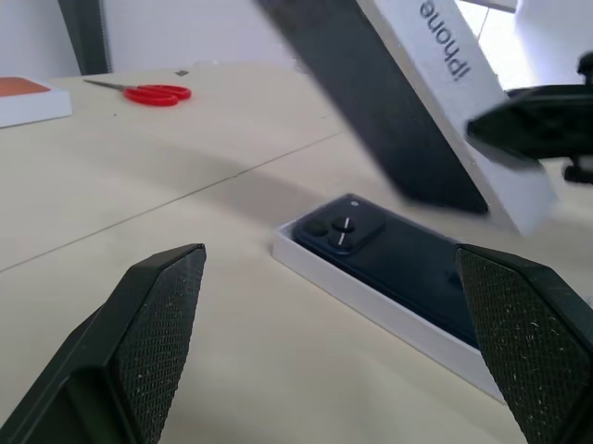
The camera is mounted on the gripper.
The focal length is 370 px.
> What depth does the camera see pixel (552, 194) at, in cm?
17.4
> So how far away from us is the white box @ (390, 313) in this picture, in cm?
19.4
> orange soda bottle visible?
No.
